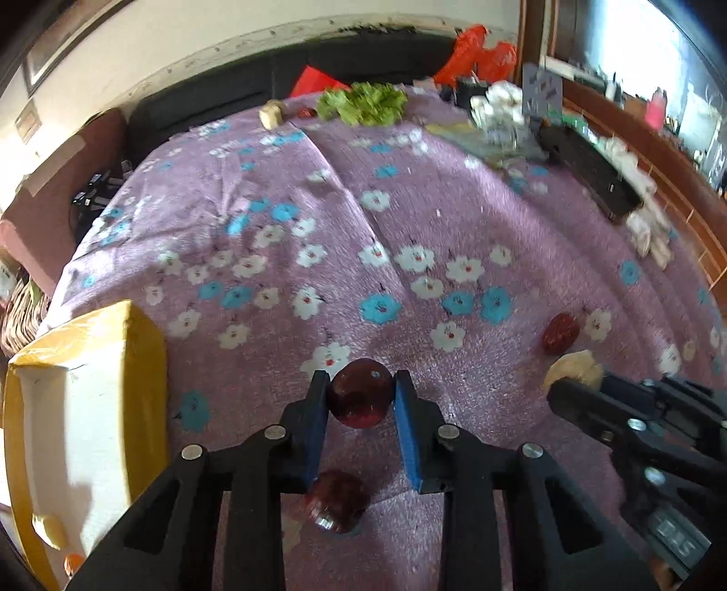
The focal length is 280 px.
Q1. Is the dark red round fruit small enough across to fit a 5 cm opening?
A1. yes

